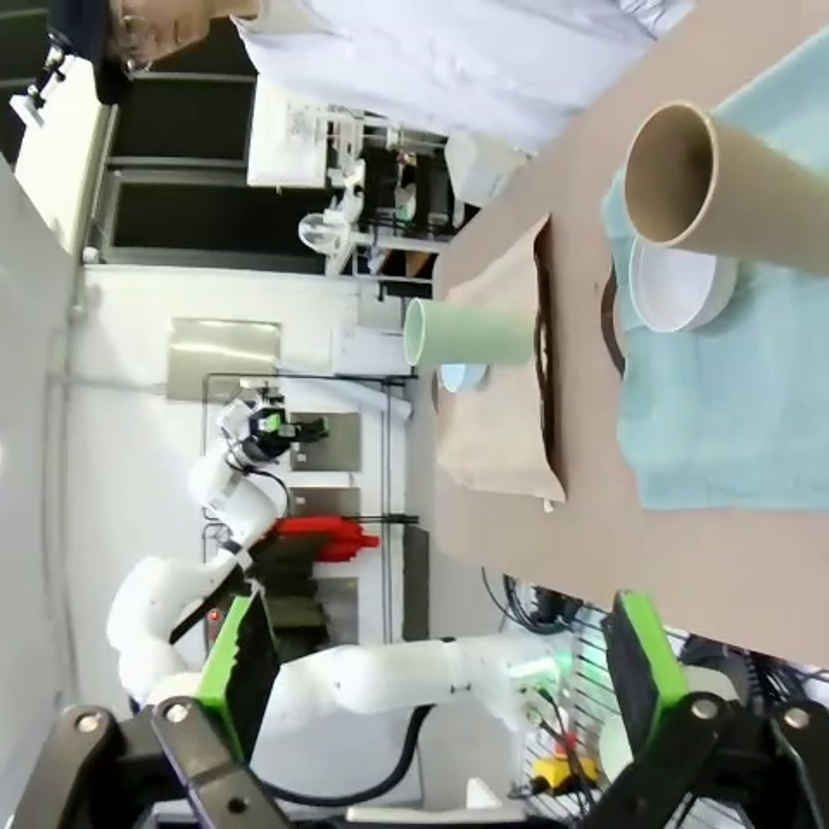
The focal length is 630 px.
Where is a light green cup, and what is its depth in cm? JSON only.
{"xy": [444, 332], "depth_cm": 77.6}
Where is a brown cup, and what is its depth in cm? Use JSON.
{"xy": [740, 206], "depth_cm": 29.1}
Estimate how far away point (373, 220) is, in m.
3.188
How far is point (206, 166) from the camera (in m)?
3.972
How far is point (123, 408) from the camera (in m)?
3.801
